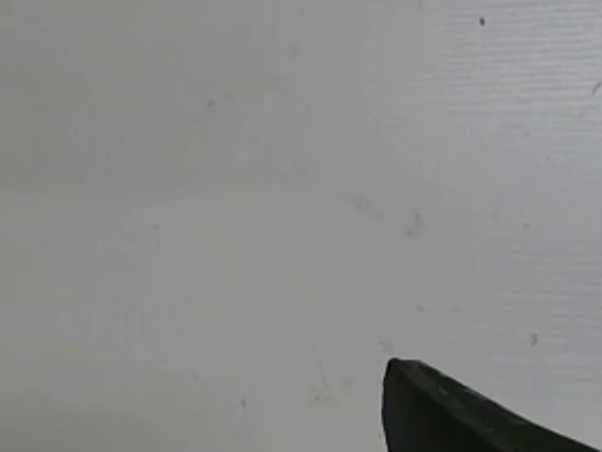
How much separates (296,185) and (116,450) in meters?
0.136

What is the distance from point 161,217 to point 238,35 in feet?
0.266

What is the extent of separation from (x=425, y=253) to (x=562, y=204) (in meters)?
0.055

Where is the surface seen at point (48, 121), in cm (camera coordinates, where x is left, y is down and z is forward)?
(10.8, -4.5, 35.1)

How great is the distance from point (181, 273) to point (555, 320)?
150mm

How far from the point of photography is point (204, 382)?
0.347 m

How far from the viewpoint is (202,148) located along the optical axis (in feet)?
1.147

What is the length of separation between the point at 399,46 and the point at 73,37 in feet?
0.441

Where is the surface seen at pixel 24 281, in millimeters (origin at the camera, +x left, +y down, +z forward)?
(119, 24, 349)

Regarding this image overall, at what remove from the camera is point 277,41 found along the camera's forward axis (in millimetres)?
350

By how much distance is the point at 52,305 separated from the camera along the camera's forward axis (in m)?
0.349

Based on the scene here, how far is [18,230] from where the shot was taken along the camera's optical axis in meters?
0.350

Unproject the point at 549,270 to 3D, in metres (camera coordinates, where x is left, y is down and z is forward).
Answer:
(-0.095, 0.018, 0.346)

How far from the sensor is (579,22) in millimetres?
349

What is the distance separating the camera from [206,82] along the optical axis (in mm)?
350

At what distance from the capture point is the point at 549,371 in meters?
0.346

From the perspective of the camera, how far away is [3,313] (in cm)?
34.9

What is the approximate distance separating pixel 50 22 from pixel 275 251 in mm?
137
